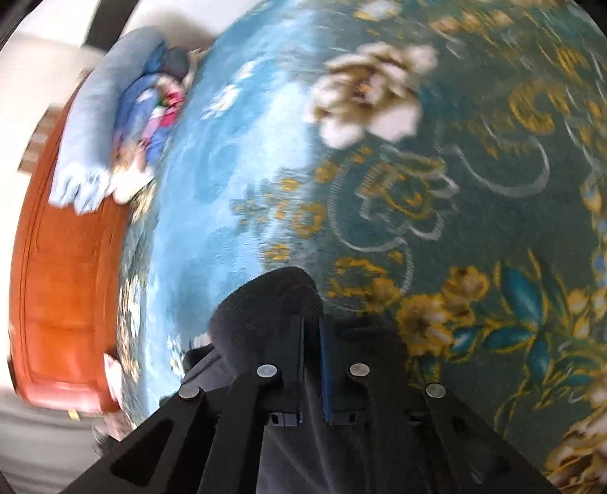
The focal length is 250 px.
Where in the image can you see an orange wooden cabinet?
(66, 284)

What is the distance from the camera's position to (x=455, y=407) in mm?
52

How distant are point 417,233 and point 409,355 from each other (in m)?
0.09

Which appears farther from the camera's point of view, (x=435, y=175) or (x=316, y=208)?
(x=316, y=208)

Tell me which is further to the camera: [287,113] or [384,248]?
[287,113]

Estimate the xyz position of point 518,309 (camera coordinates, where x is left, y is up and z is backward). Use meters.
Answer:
(-0.131, -0.036, -0.105)

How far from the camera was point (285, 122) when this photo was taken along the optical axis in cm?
29.4

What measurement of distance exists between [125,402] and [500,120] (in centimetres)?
134.3

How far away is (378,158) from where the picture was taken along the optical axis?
19.6 centimetres

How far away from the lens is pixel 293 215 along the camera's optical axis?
0.25 m

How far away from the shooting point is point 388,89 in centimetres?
19.8

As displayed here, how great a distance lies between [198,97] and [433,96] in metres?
0.75

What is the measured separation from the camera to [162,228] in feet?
1.85

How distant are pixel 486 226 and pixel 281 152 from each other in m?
0.24

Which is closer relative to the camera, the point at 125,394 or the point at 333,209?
the point at 333,209

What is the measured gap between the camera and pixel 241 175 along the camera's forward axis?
1.110 ft

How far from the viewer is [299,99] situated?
285 millimetres

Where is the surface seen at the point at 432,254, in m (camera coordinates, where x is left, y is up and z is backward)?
(-0.087, -0.005, -0.153)
